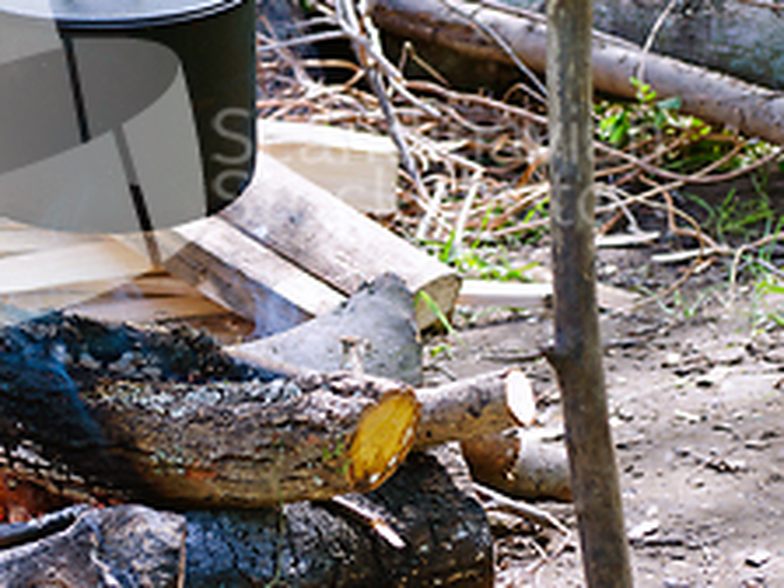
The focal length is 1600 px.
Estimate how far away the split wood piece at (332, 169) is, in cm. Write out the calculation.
Edges: (259, 150), (396, 176)
True size ≈ 34.7 cm
Apparent size = √((396 − 259)² + (176 − 150)²) = 139 px
Distance = focal length × true size ÷ apparent size = 1600 × 34.7 ÷ 139 = 399.4 cm
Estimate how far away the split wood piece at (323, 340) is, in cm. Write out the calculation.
Edges: (232, 351), (422, 377)
True size ≈ 37.4 cm
Apparent size = √((422 − 232)² + (377 − 351)²) = 192 px
Distance = focal length × true size ÷ apparent size = 1600 × 37.4 ÷ 192 = 311.7 cm
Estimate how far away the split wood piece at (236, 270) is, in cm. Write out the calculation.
Edges: (154, 236), (339, 304)
True size ≈ 43.5 cm
Apparent size = √((339 − 154)² + (304 − 236)²) = 197 px
Distance = focal length × true size ÷ apparent size = 1600 × 43.5 ÷ 197 = 353.3 cm
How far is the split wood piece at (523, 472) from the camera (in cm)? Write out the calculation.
Edges: (464, 461), (569, 467)
True size ≈ 21.0 cm
Apparent size = √((569 − 464)² + (467 − 461)²) = 105 px
Distance = focal length × true size ÷ apparent size = 1600 × 21.0 ÷ 105 = 320.0 cm
